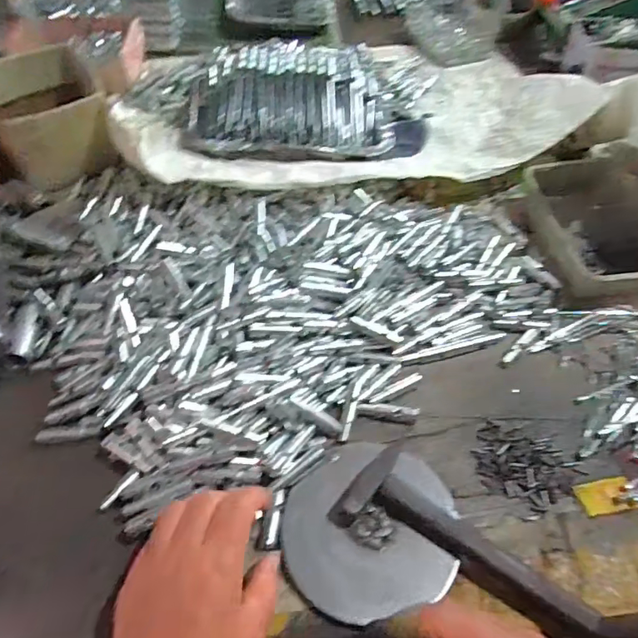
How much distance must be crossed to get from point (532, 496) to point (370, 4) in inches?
38.13

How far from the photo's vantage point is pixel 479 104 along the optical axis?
742 mm

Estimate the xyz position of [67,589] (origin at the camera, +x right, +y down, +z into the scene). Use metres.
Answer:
(-0.176, 0.190, 0.357)

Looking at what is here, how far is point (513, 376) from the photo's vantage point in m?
0.472

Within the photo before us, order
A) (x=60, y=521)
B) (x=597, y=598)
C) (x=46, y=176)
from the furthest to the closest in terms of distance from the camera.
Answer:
1. (x=46, y=176)
2. (x=60, y=521)
3. (x=597, y=598)

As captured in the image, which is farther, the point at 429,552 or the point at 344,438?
the point at 344,438

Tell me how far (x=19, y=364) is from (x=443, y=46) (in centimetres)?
79.8

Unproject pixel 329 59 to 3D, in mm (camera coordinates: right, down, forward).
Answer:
(14, -342, 671)

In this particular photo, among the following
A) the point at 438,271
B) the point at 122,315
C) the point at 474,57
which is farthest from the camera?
the point at 474,57

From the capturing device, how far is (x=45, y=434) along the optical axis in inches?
16.82

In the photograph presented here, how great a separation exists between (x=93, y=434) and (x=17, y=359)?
0.116 metres

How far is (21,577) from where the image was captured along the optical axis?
359 mm

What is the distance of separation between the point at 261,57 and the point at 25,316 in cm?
43.1

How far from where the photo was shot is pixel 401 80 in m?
0.813

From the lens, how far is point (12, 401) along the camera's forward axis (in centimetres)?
45.2

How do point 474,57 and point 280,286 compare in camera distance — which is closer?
point 280,286

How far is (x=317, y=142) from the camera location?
647mm

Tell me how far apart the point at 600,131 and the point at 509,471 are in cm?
46.5

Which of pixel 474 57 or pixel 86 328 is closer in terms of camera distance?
pixel 86 328

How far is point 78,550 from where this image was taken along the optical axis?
377mm

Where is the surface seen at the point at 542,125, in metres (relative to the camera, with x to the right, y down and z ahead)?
(0.273, -0.236, 0.620)

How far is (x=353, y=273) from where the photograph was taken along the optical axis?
0.509m

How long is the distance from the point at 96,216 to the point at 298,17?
564 millimetres
